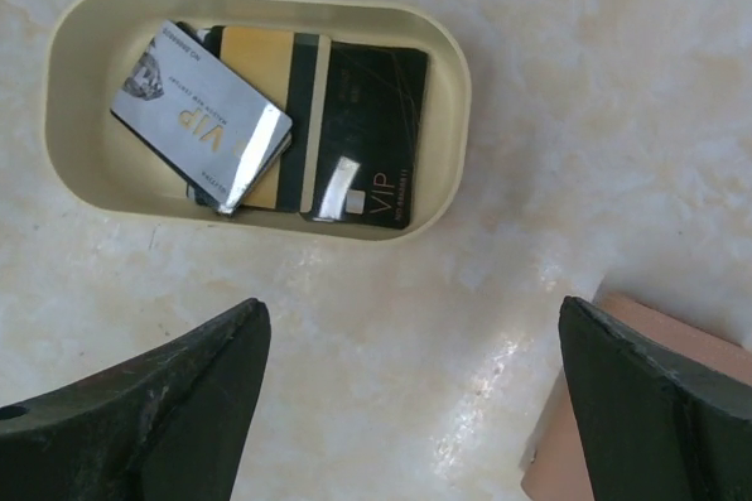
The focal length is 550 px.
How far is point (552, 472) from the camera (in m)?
0.252
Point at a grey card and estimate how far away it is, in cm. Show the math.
Pixel: (210, 124)
Edge pixels: (164, 159), (234, 73)
Apparent span = √((234 − 164)² + (159 − 73)²) = 111 px
Real span ≈ 5.6 cm
Distance from the camera = focal length × real span ÷ apparent span = 550 × 5.6 ÷ 111 = 27.7 cm
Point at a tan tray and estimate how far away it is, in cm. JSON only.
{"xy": [110, 168], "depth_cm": 28.2}
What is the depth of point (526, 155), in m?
0.267
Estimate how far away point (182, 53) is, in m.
0.271
